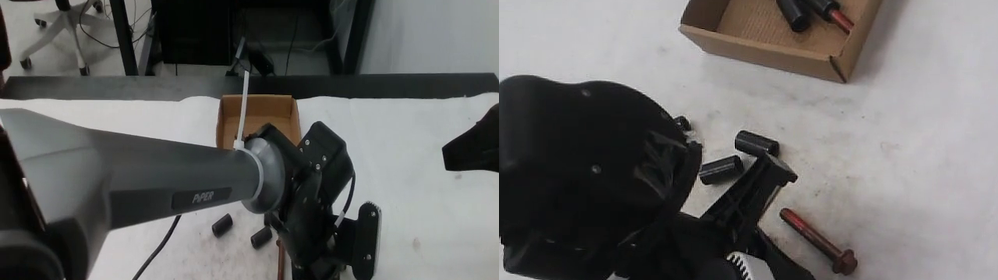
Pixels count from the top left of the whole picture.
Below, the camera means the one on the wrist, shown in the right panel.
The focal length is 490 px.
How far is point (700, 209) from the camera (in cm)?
41.3
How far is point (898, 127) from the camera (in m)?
0.372
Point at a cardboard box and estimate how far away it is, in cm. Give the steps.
Pixel: (763, 47)
Endpoints: (685, 34), (867, 34)
Apparent size = 867 - 685 = 182 px
True size ≈ 15.6 cm
Depth = focal length * true size / apparent size = 490 * 15.6 / 182 = 42.0 cm
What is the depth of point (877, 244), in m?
0.353
